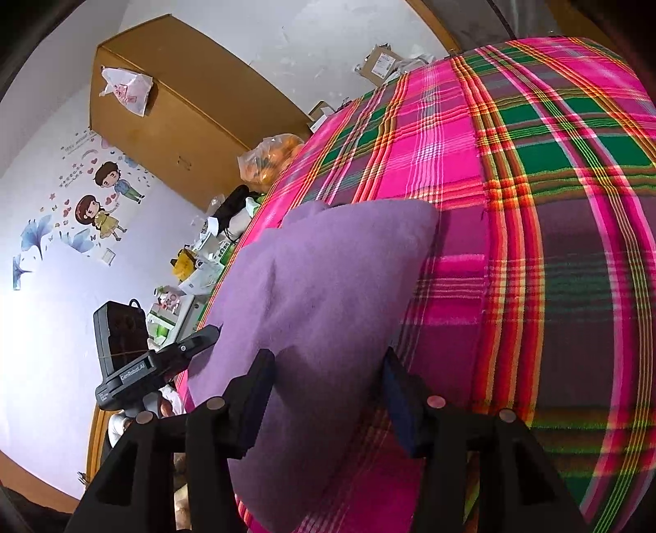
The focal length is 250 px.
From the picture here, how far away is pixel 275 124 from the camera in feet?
3.75

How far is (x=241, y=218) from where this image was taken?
92.7cm

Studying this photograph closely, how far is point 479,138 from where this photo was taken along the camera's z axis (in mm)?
151

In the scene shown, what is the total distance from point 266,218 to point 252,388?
0.36m

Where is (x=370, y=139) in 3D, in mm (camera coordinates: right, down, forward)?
(59, -197, 289)

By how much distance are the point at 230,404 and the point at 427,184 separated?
0.616 feet

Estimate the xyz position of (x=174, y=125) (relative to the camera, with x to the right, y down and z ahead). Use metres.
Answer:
(-0.775, -0.836, 0.913)

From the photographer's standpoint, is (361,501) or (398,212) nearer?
(361,501)

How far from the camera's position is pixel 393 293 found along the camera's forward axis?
117 mm

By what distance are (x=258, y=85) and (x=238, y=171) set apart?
0.57 metres

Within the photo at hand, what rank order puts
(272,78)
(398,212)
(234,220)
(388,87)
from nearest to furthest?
(398,212) < (388,87) < (234,220) < (272,78)

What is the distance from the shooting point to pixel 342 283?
12.7 cm

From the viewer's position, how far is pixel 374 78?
868mm

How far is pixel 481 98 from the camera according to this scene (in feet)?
0.56

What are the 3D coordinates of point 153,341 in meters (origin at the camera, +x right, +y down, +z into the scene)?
(-0.953, 0.297, 1.134)

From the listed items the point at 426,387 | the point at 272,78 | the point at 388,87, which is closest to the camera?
the point at 426,387

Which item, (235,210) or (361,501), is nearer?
(361,501)

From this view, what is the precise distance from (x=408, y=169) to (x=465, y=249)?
0.11 metres

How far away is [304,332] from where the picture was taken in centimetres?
12.4

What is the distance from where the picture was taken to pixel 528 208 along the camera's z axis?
100 millimetres

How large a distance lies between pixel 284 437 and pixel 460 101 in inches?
13.43

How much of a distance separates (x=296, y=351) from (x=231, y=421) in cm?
5.5
